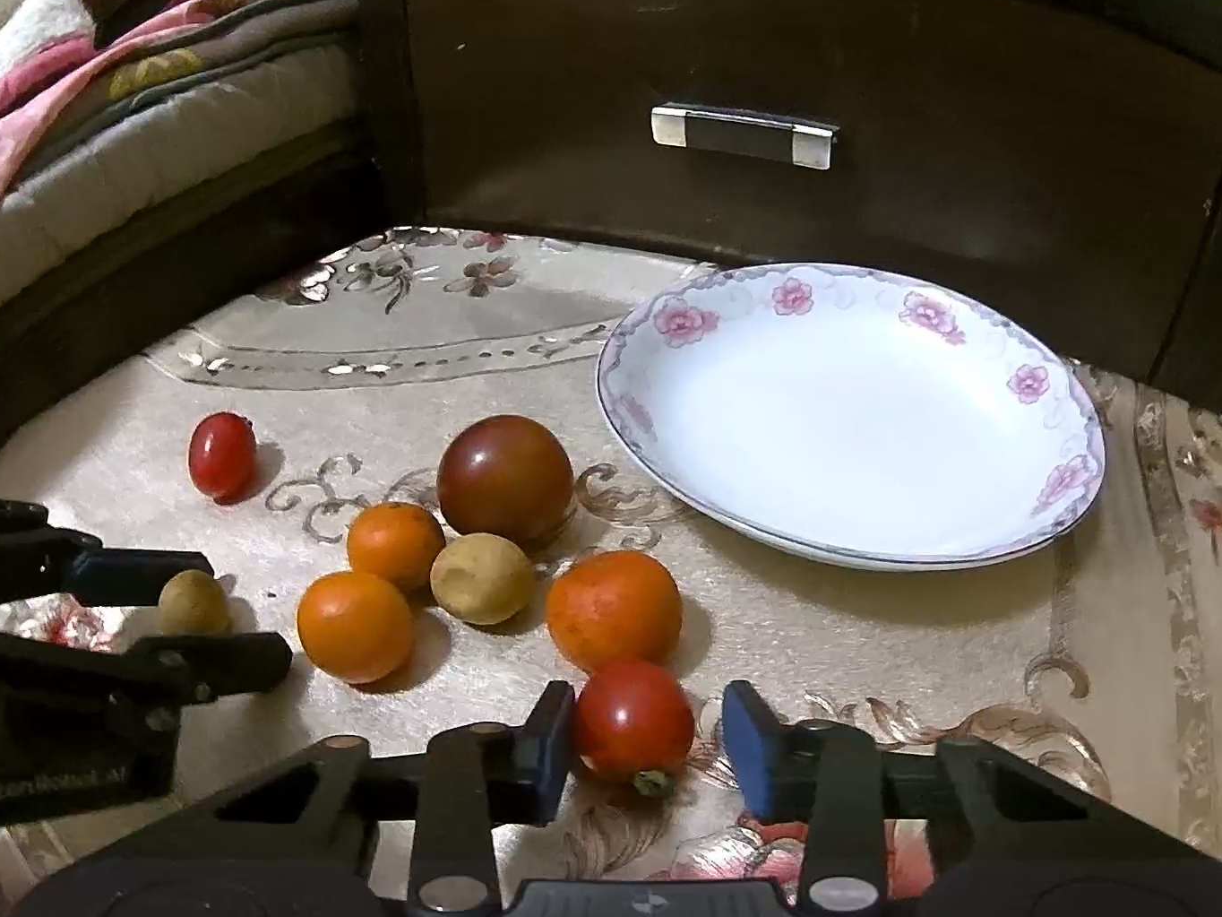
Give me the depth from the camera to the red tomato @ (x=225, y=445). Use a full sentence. The picture puts the red tomato @ (x=225, y=445) at a depth of 217 mm.
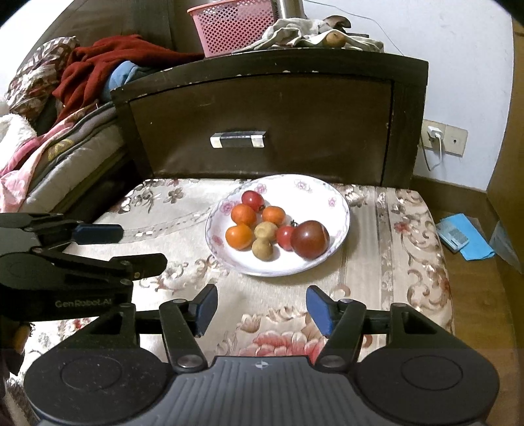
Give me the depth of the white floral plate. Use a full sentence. The picture puts the white floral plate at a depth of 342 mm.
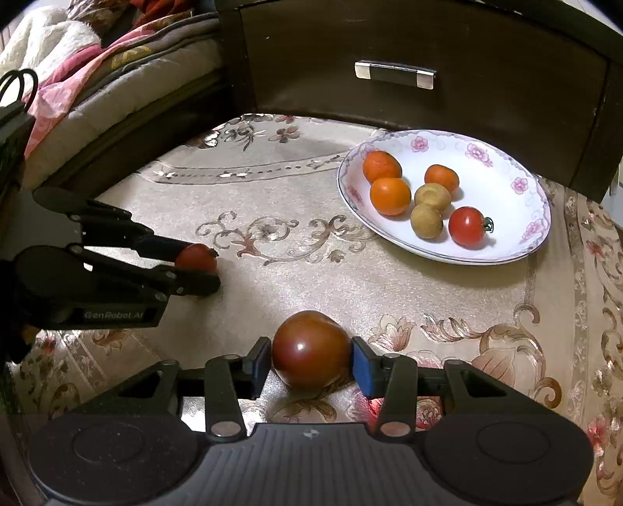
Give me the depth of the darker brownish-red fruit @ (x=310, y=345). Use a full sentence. The picture puts the darker brownish-red fruit @ (x=310, y=345) at a depth of 118 mm.
